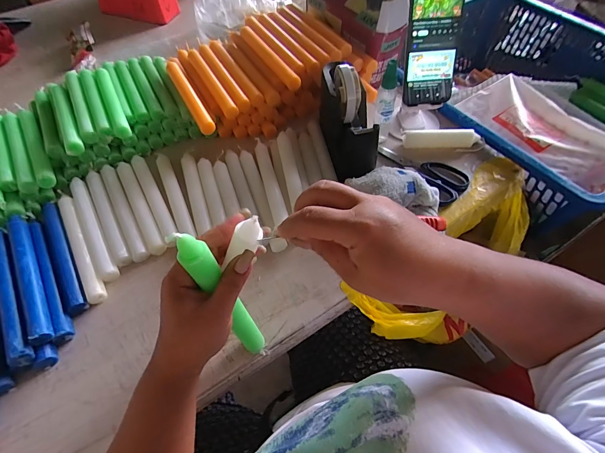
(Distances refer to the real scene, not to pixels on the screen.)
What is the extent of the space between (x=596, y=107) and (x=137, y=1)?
3.605 ft

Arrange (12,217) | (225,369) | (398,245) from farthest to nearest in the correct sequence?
(12,217) > (225,369) > (398,245)

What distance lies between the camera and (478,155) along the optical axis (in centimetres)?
54.6

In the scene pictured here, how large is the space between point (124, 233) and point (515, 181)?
0.589 m

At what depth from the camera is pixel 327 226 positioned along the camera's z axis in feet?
0.725

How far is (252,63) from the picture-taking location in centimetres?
59.8

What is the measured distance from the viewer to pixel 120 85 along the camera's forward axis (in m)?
0.601

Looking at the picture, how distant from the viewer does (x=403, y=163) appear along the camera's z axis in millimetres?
539

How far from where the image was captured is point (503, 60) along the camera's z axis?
0.861 meters

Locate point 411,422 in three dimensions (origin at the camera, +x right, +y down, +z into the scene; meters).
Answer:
(0.074, 0.134, 0.226)

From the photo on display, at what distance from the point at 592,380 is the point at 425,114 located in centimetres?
48.6

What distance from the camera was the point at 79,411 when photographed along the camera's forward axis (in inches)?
13.84

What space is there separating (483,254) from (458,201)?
0.275 metres

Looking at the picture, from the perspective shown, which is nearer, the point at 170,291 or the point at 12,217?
the point at 170,291

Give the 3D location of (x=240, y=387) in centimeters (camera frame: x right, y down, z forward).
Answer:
(-19.2, 49.8, 102.6)

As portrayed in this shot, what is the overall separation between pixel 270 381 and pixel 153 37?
40.02 inches

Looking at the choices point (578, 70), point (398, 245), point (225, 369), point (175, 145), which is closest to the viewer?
point (398, 245)

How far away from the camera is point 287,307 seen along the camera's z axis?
41.4cm

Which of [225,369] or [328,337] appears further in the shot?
[328,337]

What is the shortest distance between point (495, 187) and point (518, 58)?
56.0 cm

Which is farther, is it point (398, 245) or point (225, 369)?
point (225, 369)

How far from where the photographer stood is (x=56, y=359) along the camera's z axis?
0.382 metres

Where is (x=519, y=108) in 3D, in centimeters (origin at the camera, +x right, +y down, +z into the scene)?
(42.1, -22.9, 64.5)
